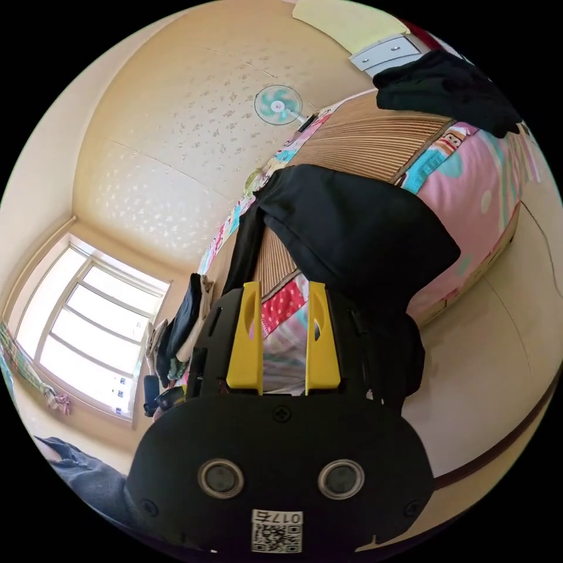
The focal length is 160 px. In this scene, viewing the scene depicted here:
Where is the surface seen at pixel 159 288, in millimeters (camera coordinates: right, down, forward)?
(-2217, -43, 2475)

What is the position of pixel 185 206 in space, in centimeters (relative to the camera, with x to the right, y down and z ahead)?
(-134.1, -117.4, 186.1)

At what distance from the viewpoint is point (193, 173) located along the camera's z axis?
156.7 cm

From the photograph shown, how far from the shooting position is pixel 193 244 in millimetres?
2337

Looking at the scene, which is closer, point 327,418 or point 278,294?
point 327,418

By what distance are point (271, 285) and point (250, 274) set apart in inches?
6.63

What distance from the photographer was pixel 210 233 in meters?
2.231

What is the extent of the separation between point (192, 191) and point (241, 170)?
708 millimetres

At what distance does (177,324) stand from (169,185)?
193.3cm

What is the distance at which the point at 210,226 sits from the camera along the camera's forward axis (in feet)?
7.050

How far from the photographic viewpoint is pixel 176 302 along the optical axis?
92.45 inches

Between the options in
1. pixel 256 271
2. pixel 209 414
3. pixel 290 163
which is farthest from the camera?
pixel 290 163

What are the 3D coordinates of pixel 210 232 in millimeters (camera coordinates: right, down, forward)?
(-1063, -875, 2224)

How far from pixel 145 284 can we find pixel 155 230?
1001 mm

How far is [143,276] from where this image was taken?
2.274m

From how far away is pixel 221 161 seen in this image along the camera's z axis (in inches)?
60.38

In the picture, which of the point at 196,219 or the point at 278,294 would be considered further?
the point at 196,219

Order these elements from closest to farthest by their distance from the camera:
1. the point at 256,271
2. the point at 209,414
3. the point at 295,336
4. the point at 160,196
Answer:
1. the point at 209,414
2. the point at 295,336
3. the point at 256,271
4. the point at 160,196

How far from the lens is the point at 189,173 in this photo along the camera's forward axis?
155.9 centimetres

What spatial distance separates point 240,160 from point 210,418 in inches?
88.67

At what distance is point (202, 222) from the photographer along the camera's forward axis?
6.849 feet

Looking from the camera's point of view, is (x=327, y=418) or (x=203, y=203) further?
(x=203, y=203)

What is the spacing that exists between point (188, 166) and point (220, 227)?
37.45 inches
